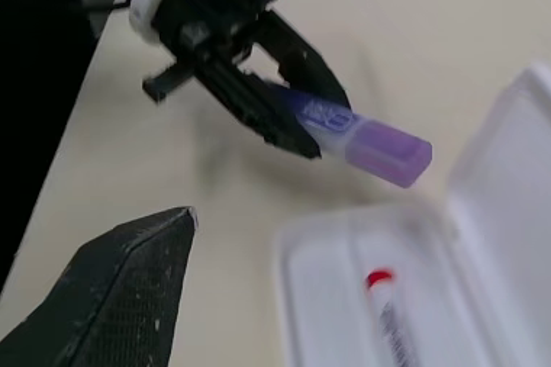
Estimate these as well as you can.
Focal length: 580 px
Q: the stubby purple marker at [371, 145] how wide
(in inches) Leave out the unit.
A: 1
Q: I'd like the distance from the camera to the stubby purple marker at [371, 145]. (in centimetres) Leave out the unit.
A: 26
